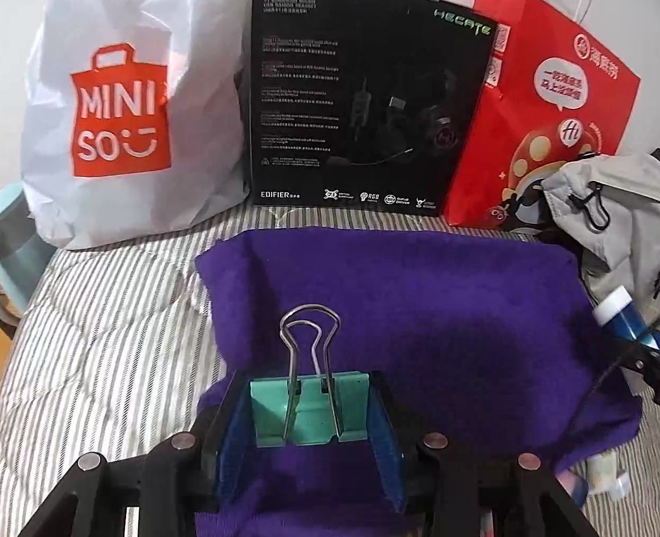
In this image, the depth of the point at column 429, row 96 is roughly 25.5 cm.
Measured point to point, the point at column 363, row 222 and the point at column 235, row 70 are 19.6 cm apart.
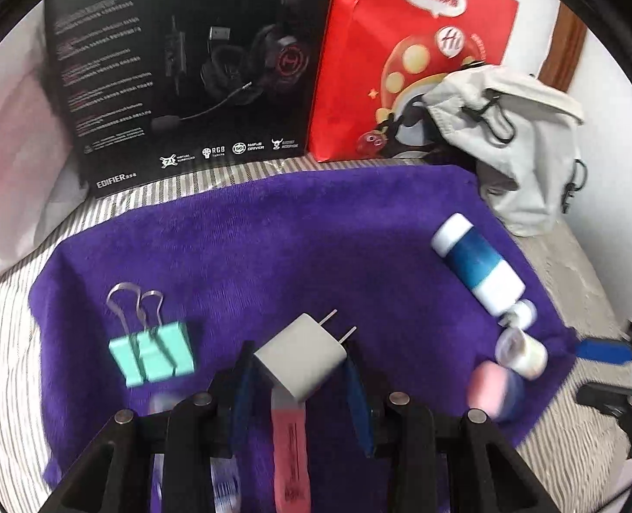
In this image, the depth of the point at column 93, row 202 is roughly 17.9 cm.
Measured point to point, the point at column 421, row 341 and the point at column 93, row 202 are 29.1 cm apart.
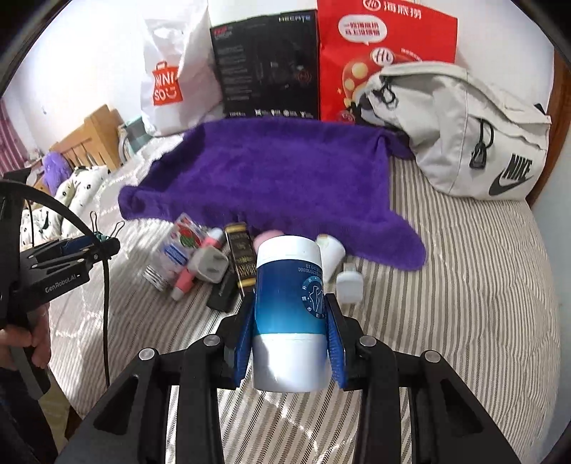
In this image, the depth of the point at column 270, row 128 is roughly 33.3 cm.
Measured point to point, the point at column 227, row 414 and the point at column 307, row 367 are 10.8 cm apart.
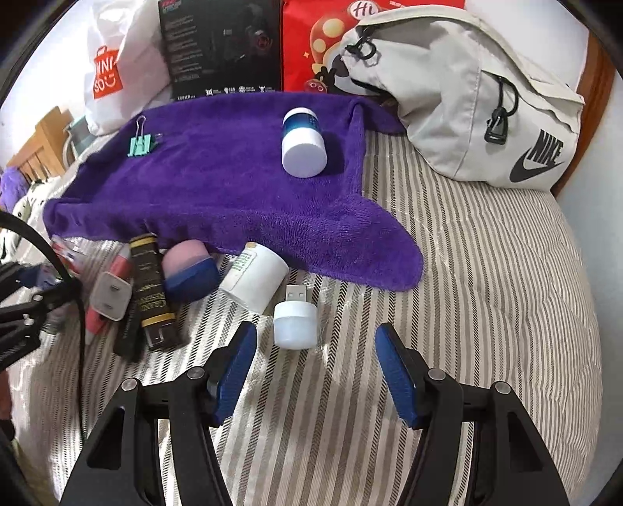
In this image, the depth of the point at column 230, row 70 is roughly 26.0 cm.
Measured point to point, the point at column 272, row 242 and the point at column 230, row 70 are 33.1 cm apart.
